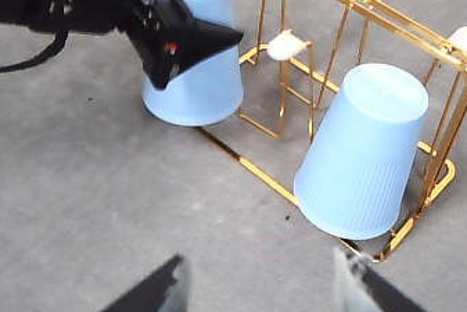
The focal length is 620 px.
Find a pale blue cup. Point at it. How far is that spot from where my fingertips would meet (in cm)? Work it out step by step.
Where the fingertips would meet: at (273, 269), depth ≈ 13.4 cm
Pale blue cup: at (351, 179), depth ≈ 41.4 cm
Forward = object depth - fingertip depth = 41.4 - 13.4 = 28.0 cm
Right of the fingertips ≈ 5.1 cm
Down from the fingertips ≈ -0.6 cm
Distance = sqrt(forward^2 + right^2 + down^2) = sqrt(28.0^2 + 5.1^2 + (-0.6)^2) = 28.5 cm
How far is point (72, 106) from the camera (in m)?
0.560
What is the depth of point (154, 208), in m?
0.503
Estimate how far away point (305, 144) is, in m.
0.552
